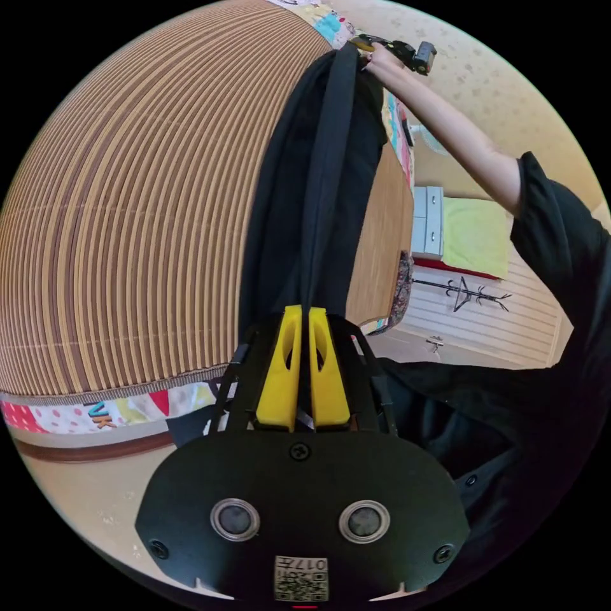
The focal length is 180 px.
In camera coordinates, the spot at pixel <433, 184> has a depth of 1.6 metres.
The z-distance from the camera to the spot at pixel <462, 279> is 1.8 metres.
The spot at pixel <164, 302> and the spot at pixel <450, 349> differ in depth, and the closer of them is the spot at pixel <164, 302>.
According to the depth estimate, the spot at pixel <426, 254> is 1.9 metres from the camera.
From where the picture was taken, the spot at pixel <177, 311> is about 0.2 metres away.
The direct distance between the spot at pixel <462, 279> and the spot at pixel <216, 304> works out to 2.7 metres.
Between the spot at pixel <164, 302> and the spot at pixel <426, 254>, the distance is 2.4 metres.
